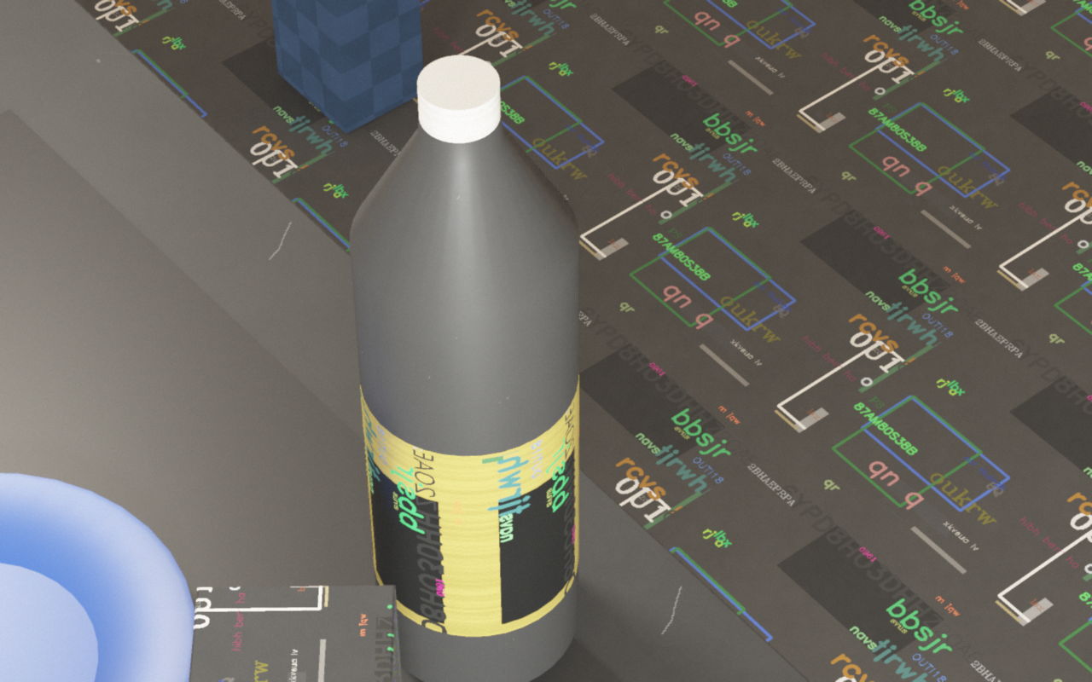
[INFO] viewer distance to the bottle at (470,389): 1.1 m
[INFO] viewer distance to the spot at pixel (475,501): 1.2 m
[INFO] viewer distance to the spot at pixel (80,632): 1.3 m
[INFO] viewer distance to the spot at pixel (356,459): 1.4 m
[INFO] viewer distance to the spot at pixel (606,664): 1.3 m
